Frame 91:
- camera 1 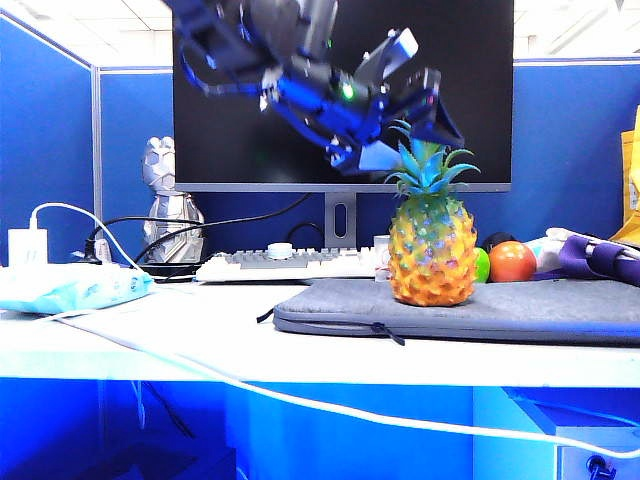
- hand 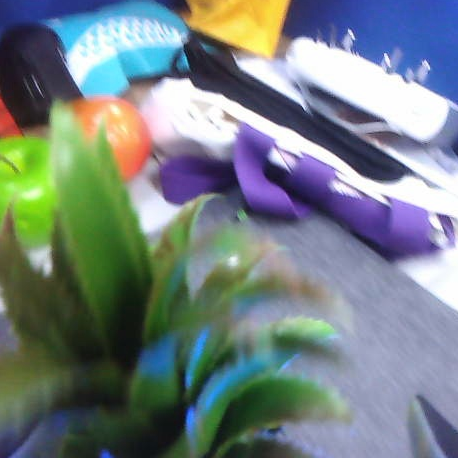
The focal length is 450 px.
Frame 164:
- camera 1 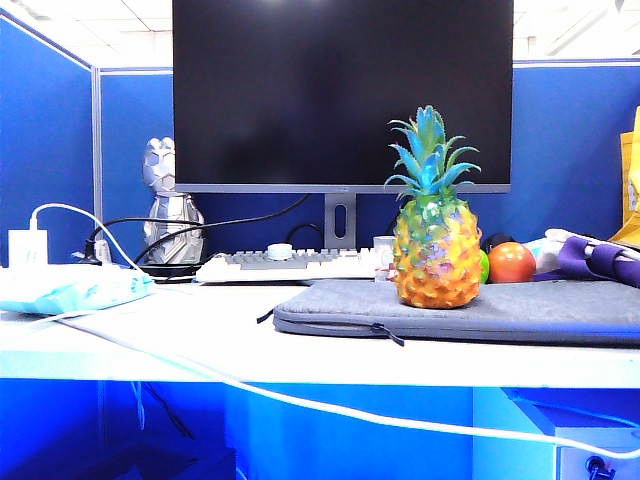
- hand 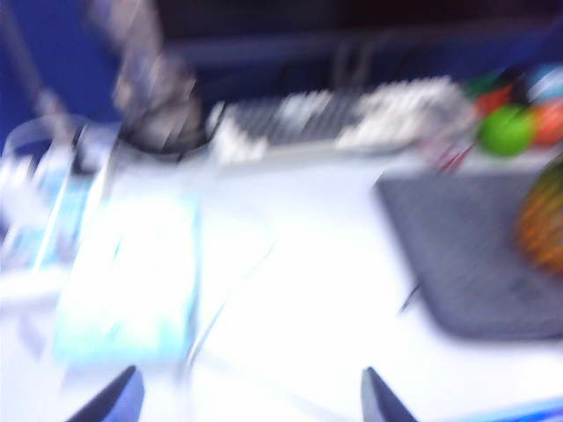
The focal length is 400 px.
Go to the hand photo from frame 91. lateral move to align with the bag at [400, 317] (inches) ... right 4
